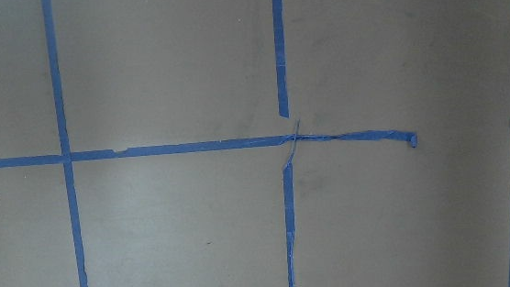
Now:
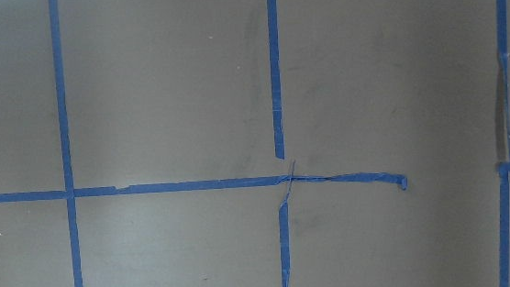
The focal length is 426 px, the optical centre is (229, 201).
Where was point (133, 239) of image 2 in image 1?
[133, 204]
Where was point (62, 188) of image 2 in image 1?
[58, 152]
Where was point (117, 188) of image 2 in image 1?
[115, 151]
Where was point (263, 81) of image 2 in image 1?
[266, 34]
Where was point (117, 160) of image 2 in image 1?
[114, 121]
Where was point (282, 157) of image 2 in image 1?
[286, 115]
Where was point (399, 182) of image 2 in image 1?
[408, 139]
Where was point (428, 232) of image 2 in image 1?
[438, 191]
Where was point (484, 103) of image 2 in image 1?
[500, 53]
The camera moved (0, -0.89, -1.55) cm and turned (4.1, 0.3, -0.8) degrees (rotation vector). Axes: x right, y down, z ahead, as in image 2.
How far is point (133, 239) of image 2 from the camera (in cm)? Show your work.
In image 1: (133, 204)
Lens distortion: small
Without the rotation = (133, 204) rotated by (-4.1, -0.3, 0.8) degrees = (130, 233)
Disparity in y = 233 - 239 = -6 px, too small to triangulate
Depth ≈ 50.4 cm
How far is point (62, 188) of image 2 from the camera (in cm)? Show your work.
In image 1: (58, 152)
Lens distortion: small
Without the rotation = (58, 152) rotated by (-4.1, -0.3, 0.8) degrees = (57, 180)
Disparity in y = 180 - 188 = -8 px, too small to triangulate
Depth ≈ 50.3 cm
